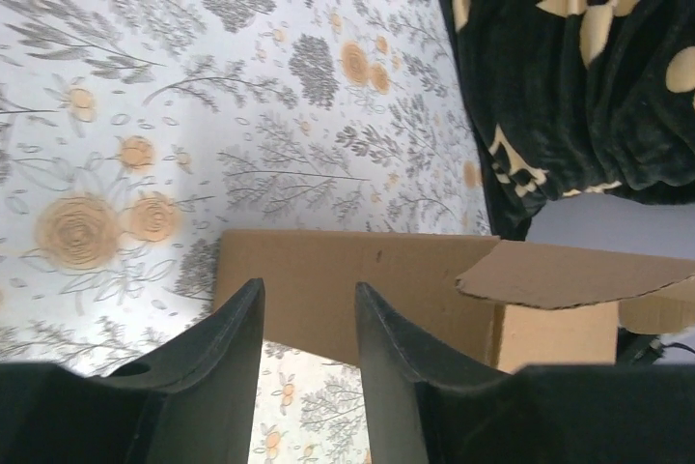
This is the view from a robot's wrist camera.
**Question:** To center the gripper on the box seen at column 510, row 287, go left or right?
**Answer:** Right.

